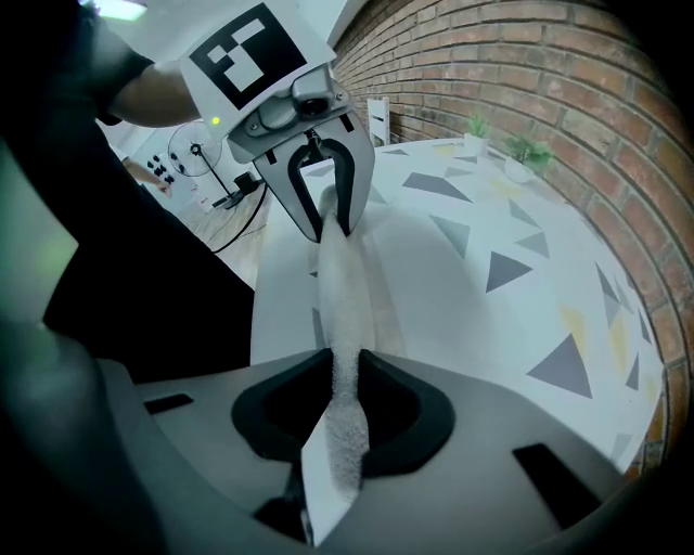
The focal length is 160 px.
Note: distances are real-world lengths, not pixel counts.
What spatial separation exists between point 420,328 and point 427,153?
0.405 metres

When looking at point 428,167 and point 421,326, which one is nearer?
point 421,326

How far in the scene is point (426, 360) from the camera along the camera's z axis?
0.385 ft

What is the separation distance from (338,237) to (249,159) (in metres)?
0.103

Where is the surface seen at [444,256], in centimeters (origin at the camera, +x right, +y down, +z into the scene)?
(10.4, -1.9, 16.6)

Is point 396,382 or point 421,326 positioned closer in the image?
point 396,382

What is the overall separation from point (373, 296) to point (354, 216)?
81 mm

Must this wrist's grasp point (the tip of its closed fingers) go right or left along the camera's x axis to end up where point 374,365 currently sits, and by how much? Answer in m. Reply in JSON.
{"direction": "right", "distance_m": 0.021}

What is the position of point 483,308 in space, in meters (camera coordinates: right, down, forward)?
(0.125, 0.032, 0.128)

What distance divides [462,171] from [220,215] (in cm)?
290.0

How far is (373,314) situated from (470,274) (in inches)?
4.29

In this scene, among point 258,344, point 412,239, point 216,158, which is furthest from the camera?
point 216,158

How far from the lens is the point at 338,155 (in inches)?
5.11

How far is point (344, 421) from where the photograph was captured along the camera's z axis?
0.091 metres

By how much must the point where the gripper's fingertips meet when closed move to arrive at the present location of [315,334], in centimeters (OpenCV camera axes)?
(-2.6, 0.4, 4.2)

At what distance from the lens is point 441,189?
0.761 feet

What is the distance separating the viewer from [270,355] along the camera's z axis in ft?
0.472

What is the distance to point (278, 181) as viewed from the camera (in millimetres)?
122

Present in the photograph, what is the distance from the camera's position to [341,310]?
127 millimetres

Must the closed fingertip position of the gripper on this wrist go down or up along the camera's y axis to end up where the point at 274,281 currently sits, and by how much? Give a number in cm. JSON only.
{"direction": "up", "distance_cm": 4.4}

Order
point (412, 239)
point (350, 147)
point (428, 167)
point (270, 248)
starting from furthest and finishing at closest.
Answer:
1. point (428, 167)
2. point (270, 248)
3. point (412, 239)
4. point (350, 147)

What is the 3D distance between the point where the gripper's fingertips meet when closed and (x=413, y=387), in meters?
0.060

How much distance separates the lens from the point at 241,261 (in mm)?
1330

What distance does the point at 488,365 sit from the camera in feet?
0.332

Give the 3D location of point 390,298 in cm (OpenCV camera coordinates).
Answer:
(3.9, 2.4, 15.3)

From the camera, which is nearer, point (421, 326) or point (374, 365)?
point (374, 365)

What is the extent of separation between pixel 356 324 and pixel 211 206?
339.3 cm
